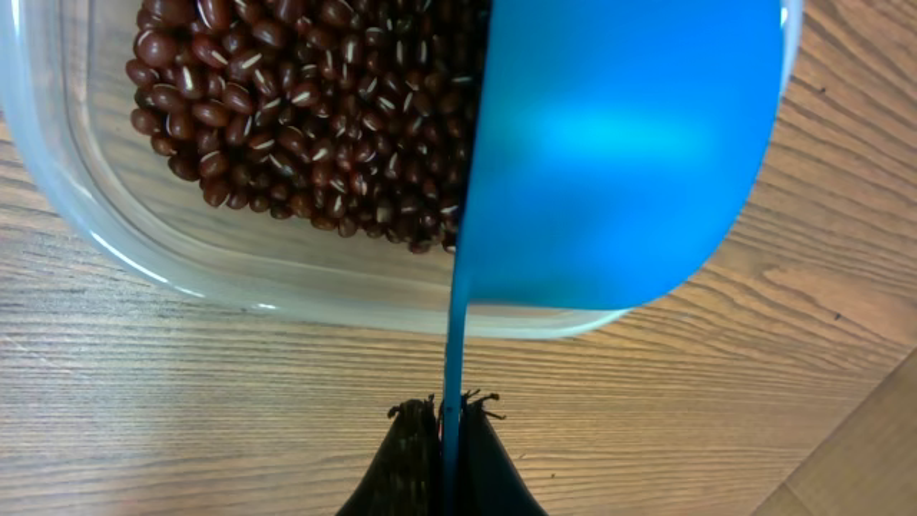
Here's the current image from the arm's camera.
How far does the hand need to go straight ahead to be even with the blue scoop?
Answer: Something like 0.02 m.
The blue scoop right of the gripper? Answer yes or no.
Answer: yes
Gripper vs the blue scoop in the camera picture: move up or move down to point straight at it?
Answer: That's a move up.
